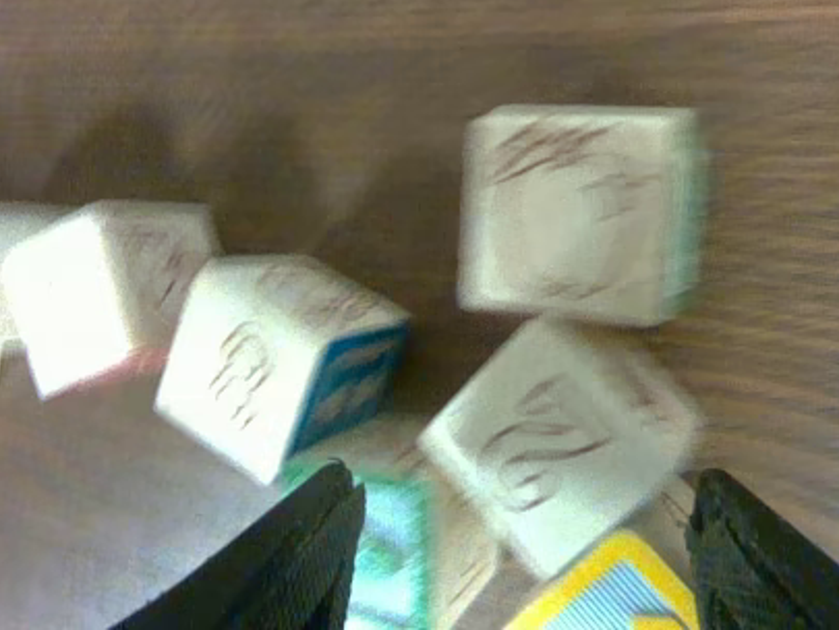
Q: How far is the blue-lettered cube located at (288, 340) from the end effector fingertips?
A: Straight-line range from the fingertips to the blue-lettered cube located at (288, 340): 50mm.
